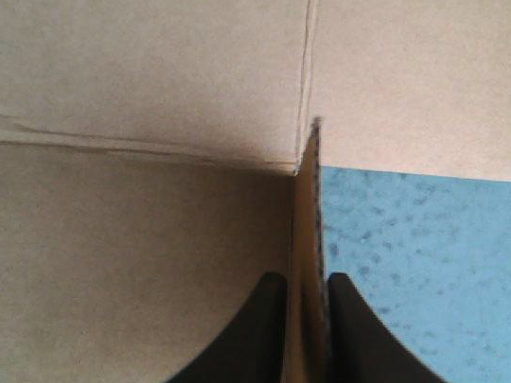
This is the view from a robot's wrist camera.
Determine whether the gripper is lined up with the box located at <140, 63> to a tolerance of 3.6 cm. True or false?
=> False
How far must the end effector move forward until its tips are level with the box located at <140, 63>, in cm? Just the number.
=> 5.6
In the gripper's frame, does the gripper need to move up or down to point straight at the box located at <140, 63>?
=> up
